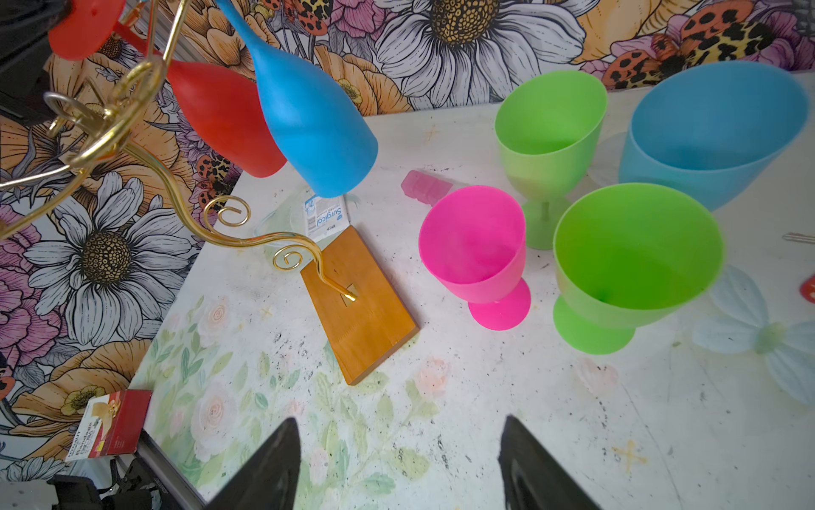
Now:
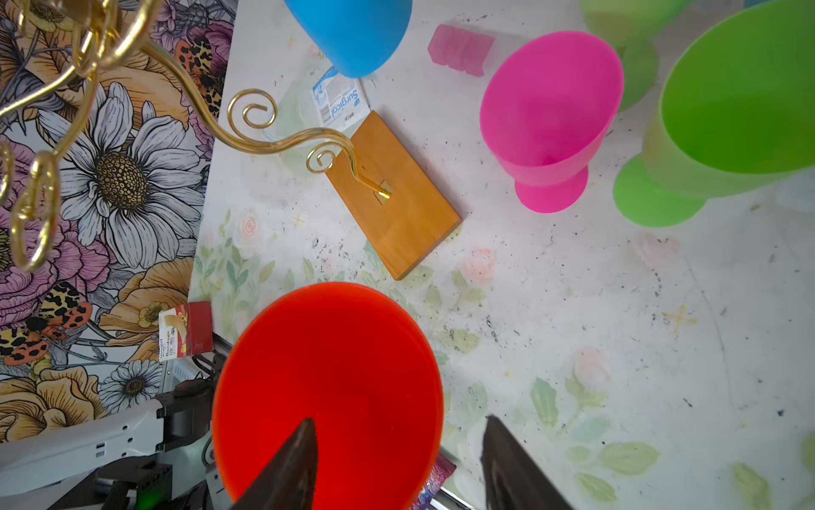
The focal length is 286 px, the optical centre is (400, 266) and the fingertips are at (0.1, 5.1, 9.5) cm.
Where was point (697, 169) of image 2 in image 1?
[593, 300]
